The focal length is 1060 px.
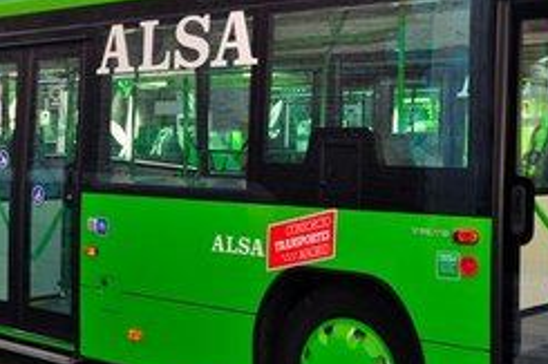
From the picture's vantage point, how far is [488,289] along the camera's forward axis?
4.74m

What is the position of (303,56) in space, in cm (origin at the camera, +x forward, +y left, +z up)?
(557, -15, 66)

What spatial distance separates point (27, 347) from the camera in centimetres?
737

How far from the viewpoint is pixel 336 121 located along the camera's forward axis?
17.7ft

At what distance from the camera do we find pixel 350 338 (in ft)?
17.7

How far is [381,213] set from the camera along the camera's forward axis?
16.9 feet

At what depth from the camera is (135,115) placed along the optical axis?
654 cm

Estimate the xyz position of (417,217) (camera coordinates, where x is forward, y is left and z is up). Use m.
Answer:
(5.02, -0.68, -0.17)

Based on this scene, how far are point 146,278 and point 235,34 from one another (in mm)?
1599

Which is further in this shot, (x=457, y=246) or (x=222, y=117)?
(x=222, y=117)

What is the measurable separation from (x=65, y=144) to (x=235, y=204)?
1714 millimetres

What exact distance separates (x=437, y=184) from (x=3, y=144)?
382 cm

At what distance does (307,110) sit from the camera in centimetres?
551

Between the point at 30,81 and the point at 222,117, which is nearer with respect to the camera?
the point at 222,117

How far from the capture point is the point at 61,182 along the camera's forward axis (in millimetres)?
7108

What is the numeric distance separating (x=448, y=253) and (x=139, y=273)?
228cm

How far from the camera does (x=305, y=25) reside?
5566 millimetres

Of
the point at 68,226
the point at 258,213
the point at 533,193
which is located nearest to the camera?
the point at 533,193

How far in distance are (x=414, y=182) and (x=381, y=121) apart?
362 mm

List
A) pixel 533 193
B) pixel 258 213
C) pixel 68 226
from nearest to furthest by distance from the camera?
1. pixel 533 193
2. pixel 258 213
3. pixel 68 226

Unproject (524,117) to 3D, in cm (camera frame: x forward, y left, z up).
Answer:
(468, -112, 29)

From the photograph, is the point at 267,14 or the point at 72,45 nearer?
the point at 267,14

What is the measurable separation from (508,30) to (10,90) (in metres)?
4.13
